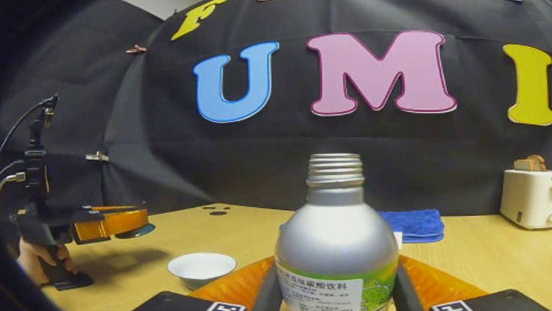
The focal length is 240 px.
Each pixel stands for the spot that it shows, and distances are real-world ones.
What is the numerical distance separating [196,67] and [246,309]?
859 mm

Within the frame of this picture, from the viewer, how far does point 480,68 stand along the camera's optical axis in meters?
0.38

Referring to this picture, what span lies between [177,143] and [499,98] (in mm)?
1042

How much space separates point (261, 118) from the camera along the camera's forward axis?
26.81 inches

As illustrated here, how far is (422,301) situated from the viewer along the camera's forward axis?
2.71 inches

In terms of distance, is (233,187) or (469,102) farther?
(233,187)

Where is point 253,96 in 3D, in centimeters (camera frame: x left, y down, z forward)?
(7.2, -19.4, 66.8)

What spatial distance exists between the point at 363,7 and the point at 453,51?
29.4cm

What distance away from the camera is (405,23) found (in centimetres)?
46.5

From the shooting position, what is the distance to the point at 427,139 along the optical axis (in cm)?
48.1

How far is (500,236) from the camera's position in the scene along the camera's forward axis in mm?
265

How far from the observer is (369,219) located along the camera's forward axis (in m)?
0.10

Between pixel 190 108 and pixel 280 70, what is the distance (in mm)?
362

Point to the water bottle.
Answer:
[335,255]

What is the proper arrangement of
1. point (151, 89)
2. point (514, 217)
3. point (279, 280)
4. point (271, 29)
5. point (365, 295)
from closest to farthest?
1. point (365, 295)
2. point (279, 280)
3. point (514, 217)
4. point (271, 29)
5. point (151, 89)

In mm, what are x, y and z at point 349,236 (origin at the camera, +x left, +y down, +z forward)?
(-31, 40, 93)

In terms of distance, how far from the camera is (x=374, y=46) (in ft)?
1.69

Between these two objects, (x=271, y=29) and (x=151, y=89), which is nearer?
(x=271, y=29)
